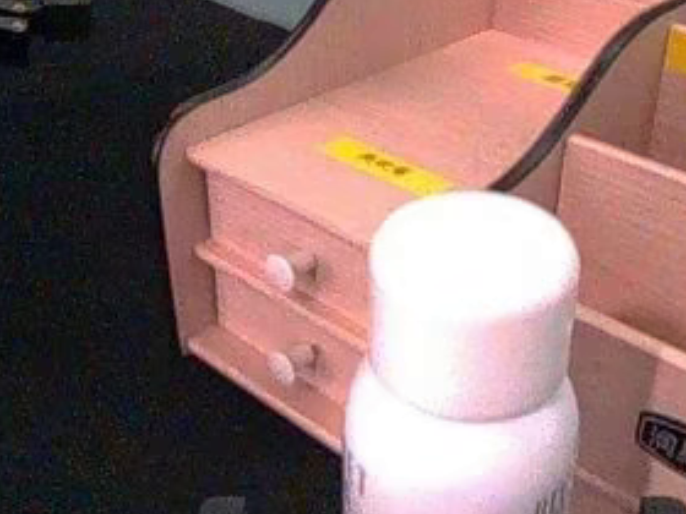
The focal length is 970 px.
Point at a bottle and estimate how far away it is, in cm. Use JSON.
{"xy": [461, 417], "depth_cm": 16.0}
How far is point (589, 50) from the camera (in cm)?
40.5
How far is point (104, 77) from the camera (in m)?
0.59
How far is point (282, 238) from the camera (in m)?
0.31
